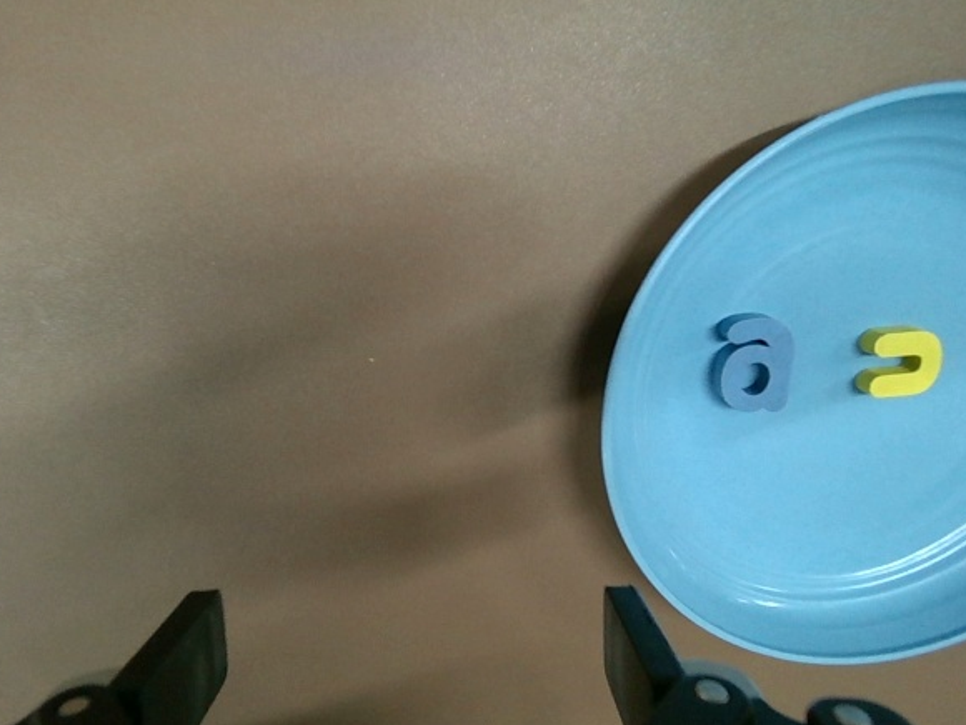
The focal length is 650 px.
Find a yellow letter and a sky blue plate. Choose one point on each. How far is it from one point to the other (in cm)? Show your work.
Yellow letter: pixel (900, 362), depth ≈ 22.1 cm
Sky blue plate: pixel (855, 579), depth ≈ 24.3 cm
Difference across the image ≈ 8.2 cm
Depth difference = 24.3 - 22.1 = 2.2 cm
Total distance = sqrt(difference across the image^2 + depth difference^2) = sqrt(8.2^2 + 2.2^2) = 8.5 cm
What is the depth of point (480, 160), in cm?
20.4
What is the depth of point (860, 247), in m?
0.211
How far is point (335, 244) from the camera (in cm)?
21.0
